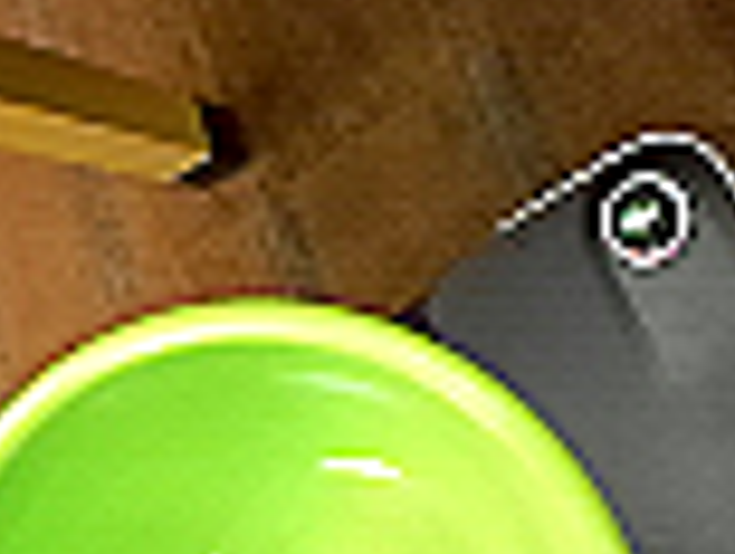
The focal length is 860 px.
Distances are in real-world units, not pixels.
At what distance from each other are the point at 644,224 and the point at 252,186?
676 millimetres

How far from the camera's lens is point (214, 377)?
155 millimetres

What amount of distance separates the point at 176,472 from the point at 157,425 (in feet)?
0.036

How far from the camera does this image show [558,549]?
146 millimetres

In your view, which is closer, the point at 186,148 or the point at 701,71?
the point at 701,71

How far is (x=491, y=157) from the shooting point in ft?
2.930

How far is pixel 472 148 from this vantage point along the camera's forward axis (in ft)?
2.974

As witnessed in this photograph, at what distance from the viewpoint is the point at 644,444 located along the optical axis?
478 millimetres

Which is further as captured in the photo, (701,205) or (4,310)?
(4,310)

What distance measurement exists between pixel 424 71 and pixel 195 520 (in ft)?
2.727

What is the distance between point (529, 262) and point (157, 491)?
1.355 feet

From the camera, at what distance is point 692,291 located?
1.558 feet

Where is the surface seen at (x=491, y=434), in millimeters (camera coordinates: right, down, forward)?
(22, 28, 148)

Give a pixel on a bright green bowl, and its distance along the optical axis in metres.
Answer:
[272, 549], 0.167 metres

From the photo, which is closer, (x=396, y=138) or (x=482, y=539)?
(x=482, y=539)

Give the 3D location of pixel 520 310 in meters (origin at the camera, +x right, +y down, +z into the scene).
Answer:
(0.099, 0.022, 0.549)

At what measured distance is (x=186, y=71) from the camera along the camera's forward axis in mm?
1177

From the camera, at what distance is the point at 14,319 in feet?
4.581
